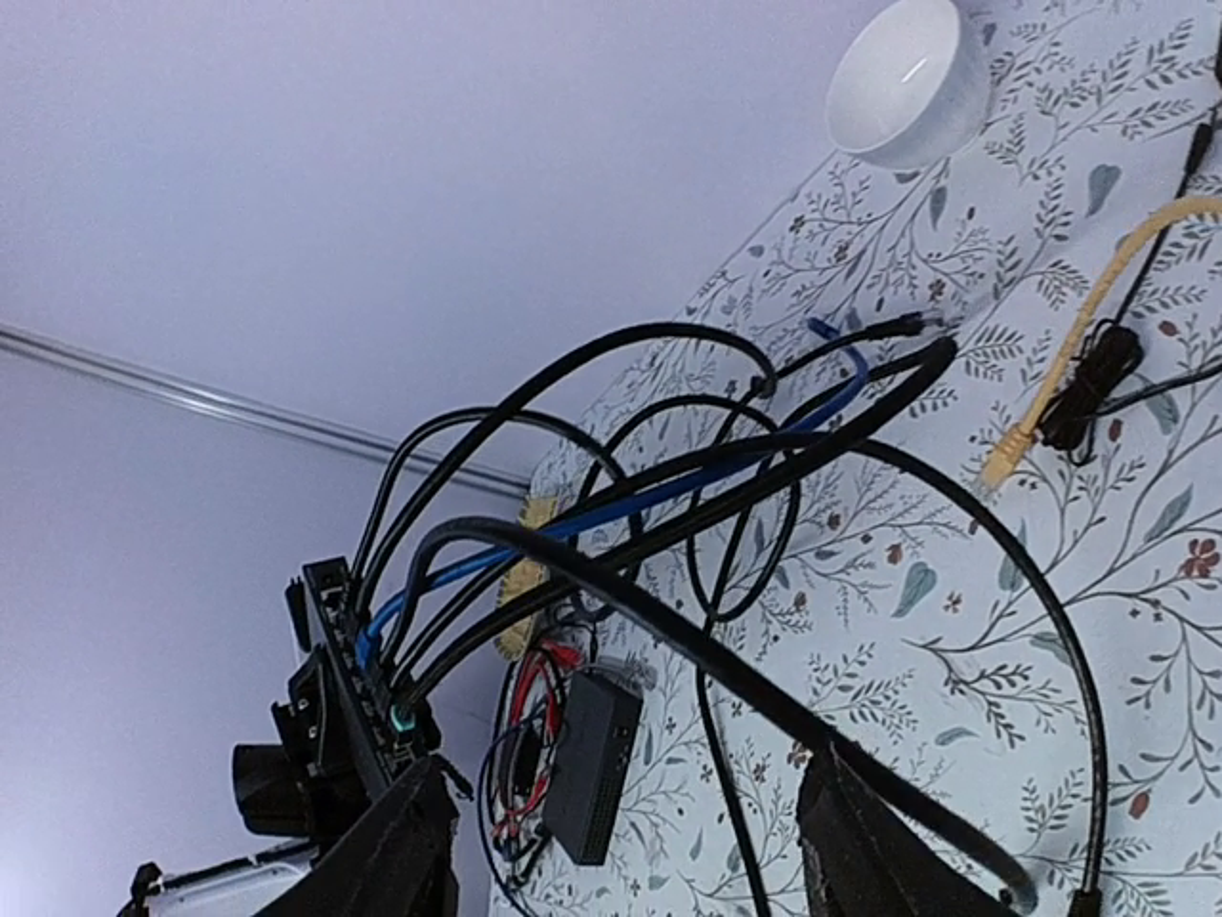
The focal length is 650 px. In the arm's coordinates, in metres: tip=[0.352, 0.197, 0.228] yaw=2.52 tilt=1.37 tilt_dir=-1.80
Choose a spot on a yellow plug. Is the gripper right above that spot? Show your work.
Yellow plug: at (1007, 453)
Where the gripper would land: (1140, 756)
Error right in the picture ≈ -0.001 m
Error up in the picture ≈ 0.140 m
Picture right, in the arm's axes = (cos(yaw), sin(yaw)) = (cos(2.52), sin(2.52)) = (-0.813, 0.582)
Picture up, in the arm's axes = (-sin(yaw), cos(yaw)) = (-0.582, -0.813)
Move = error right × picture right + error up × picture up = -0.001 × (-0.813, 0.582) + 0.140 × (-0.582, -0.813) = (-0.081, -0.114) m
New position = tip + move = (0.352, 0.197) + (-0.081, -0.114) = (0.271, 0.083) m
Distance to move = √((-0.081)² + (-0.114)²) = 0.140 m
Lined up (within 0.02 m)? 0.140 ≥ 0.02, so no
